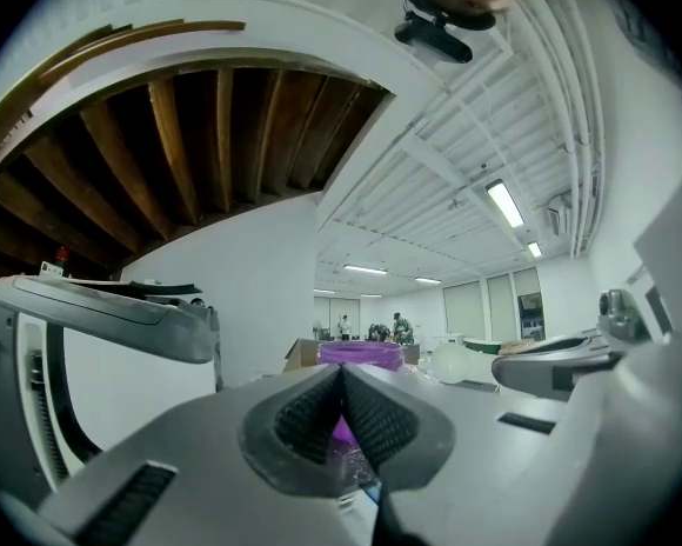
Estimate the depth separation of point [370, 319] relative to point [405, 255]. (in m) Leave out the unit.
1.68
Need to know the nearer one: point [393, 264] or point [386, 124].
point [386, 124]
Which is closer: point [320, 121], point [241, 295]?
point [320, 121]
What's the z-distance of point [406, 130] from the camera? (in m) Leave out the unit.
1.07
